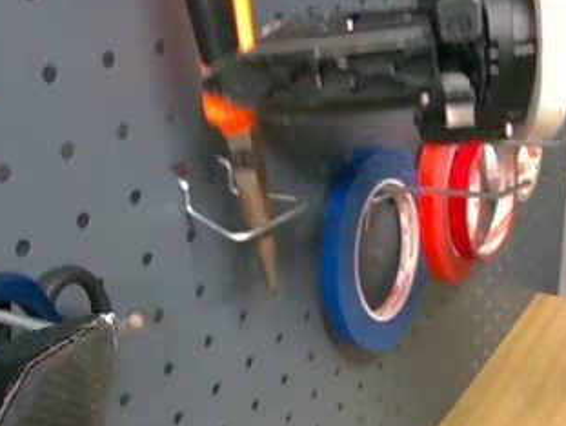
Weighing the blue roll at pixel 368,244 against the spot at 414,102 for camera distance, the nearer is the spot at 414,102.
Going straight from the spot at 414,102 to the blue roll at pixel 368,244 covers 14cm.
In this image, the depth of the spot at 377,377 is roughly 43cm.
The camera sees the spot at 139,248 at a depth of 26cm.
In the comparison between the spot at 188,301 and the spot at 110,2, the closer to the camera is the spot at 110,2.
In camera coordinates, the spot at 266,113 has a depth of 26cm.
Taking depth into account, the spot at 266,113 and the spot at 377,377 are 23cm apart.
